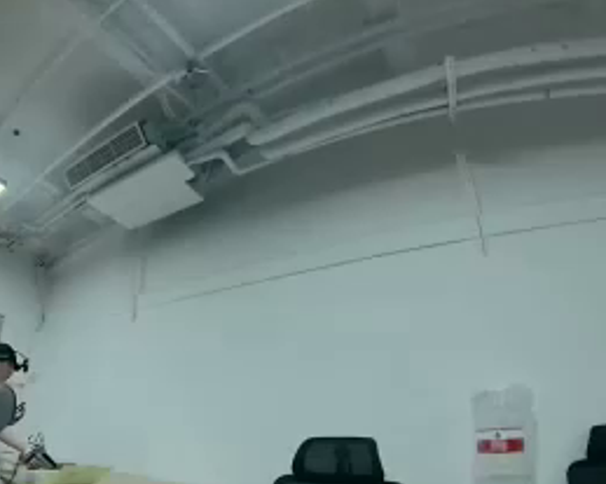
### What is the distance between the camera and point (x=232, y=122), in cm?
219.9 centimeters

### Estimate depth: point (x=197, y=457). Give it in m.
1.793 meters

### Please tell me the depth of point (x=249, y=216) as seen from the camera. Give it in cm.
255.9 centimeters

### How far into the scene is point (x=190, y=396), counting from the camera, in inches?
79.8 inches

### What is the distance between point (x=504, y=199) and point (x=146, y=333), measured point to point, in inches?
97.5 inches

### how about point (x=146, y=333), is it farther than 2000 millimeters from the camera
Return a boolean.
true

